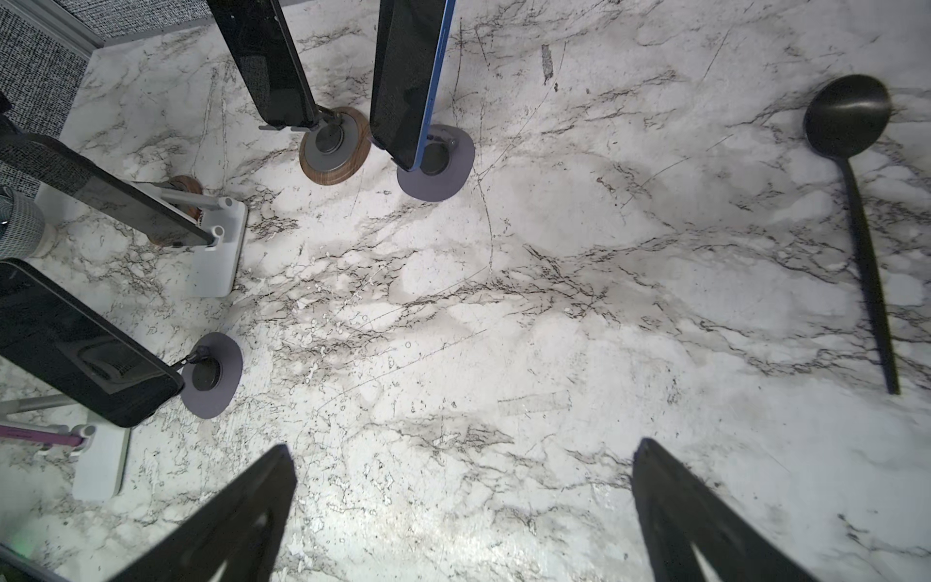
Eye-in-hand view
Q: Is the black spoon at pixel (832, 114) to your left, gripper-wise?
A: No.
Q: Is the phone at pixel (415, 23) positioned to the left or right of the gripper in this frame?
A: left
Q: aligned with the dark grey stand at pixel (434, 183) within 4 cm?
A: Yes.
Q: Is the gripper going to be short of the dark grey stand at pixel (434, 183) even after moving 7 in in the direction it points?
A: Yes.
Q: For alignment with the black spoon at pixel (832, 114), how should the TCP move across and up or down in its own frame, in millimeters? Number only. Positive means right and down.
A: [283, -81]
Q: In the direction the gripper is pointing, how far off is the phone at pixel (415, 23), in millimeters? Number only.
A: 207
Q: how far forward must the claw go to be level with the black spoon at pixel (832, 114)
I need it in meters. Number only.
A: 0.200
